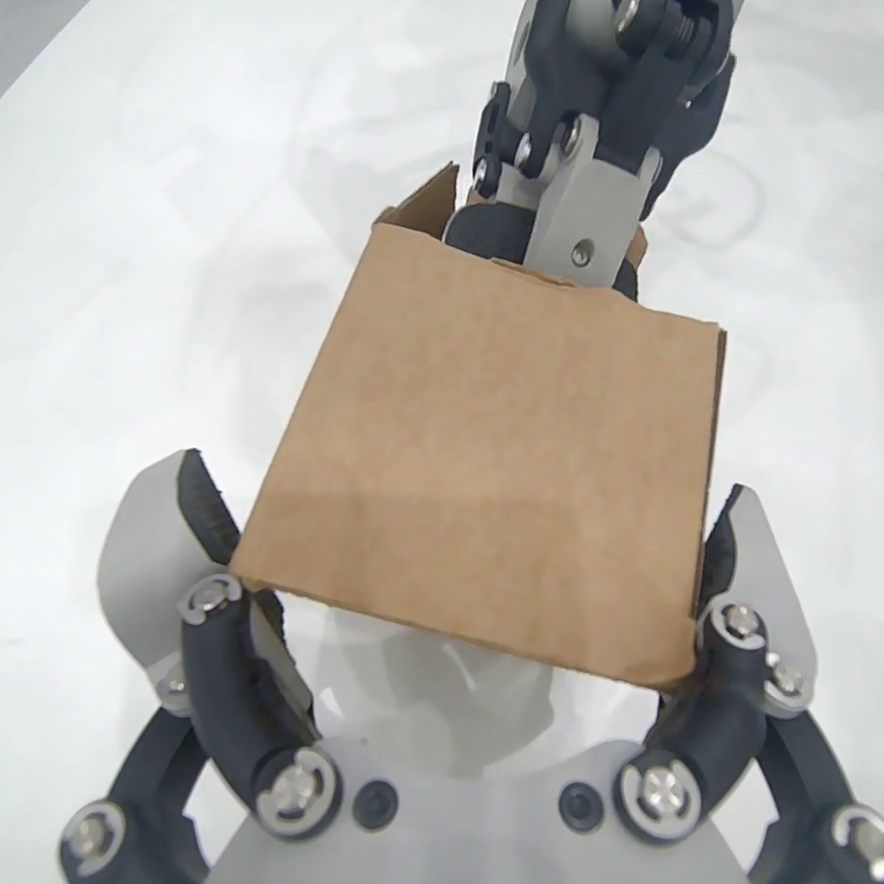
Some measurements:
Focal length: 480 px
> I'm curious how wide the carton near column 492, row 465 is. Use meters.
That'd be about 0.085 meters.
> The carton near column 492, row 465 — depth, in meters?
It's about 0.093 meters away.
